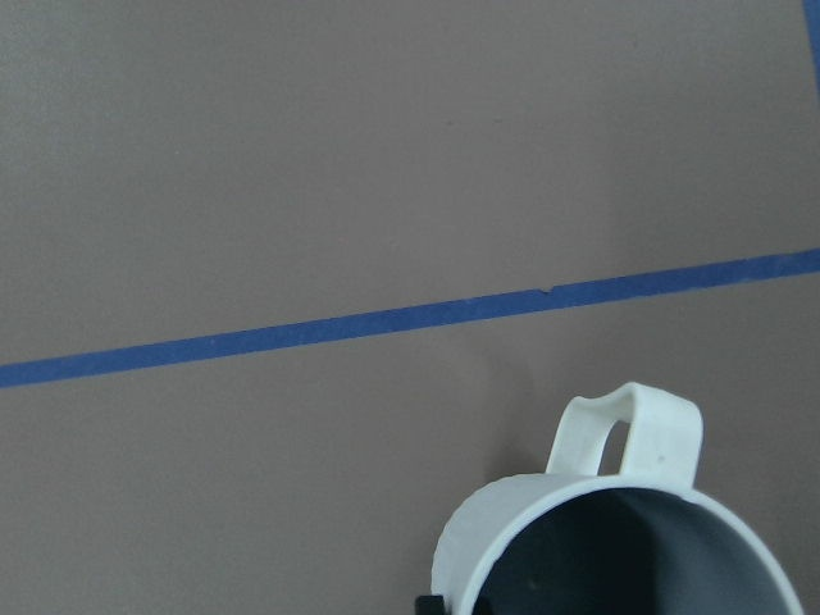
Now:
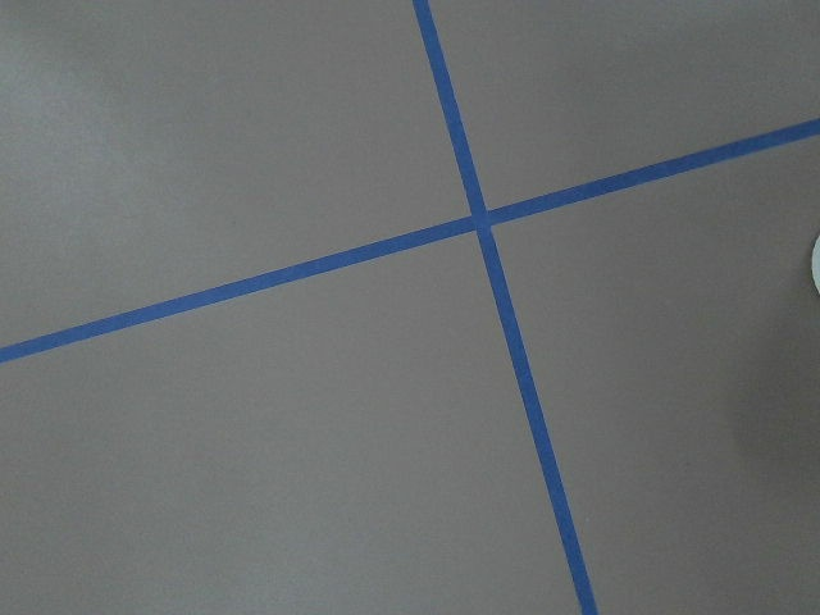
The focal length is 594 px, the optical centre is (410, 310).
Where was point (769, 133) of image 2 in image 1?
[370, 314]
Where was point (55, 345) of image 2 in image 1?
out of view
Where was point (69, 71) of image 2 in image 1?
out of view
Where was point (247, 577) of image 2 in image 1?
out of view
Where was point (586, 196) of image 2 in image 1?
[105, 367]
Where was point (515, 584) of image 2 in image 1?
out of view
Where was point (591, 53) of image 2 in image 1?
[142, 161]
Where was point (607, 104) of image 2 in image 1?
[154, 239]
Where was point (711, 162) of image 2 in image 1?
[285, 343]
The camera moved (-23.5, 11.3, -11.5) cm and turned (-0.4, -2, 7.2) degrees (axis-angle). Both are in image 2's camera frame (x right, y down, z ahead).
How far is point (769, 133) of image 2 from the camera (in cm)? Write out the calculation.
Match in image 1: (370, 314)
Lens distortion: small
With the camera's turn undone = (370, 314) rotated by (0.4, 2, -7.2) degrees = (391, 314)
Parallax in x = 391 - 769 = -378 px
Pixels from centre = 391 - 410 = -19 px
Depth = (focal length · move right - pixels from centre · move ahead) / parallax = (594 · (-23.5) - (-19) · (-11.5)) / (-378) = (-13959 - 218.5) / (-378) = -14177.5 / (-378) = 37.5 cm
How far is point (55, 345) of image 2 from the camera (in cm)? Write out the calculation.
Match in image 1: out of view, so can't triangulate
Depth ≈ 41.0 cm
